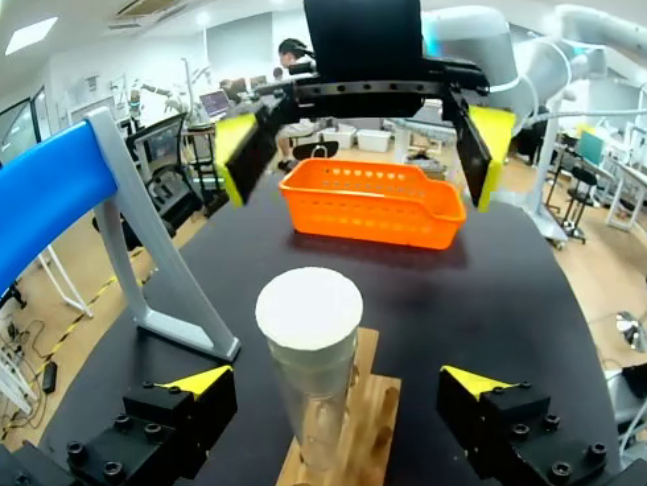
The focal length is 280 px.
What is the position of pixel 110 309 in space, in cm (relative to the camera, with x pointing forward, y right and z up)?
(135.8, -135.5, -38.1)

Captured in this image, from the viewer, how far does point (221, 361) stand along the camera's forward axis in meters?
0.277

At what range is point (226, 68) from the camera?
15.916 feet

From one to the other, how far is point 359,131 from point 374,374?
3.615 m

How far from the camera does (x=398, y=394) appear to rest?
225mm

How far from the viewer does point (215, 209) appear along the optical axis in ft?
7.361

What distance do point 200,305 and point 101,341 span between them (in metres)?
0.219

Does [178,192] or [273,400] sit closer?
[273,400]

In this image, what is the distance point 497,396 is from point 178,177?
1.539 meters

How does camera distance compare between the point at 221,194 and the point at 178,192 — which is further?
the point at 221,194

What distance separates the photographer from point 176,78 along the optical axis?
14.125 ft

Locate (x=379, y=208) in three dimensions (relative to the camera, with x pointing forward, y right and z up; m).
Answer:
(0.406, 0.082, 0.052)

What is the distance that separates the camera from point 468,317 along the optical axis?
31.2 centimetres

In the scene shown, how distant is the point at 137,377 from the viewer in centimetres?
25.0

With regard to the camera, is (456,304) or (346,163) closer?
(456,304)

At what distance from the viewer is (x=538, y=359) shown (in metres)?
0.244

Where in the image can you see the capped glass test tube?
(310, 394)

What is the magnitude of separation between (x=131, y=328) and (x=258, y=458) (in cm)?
25.4
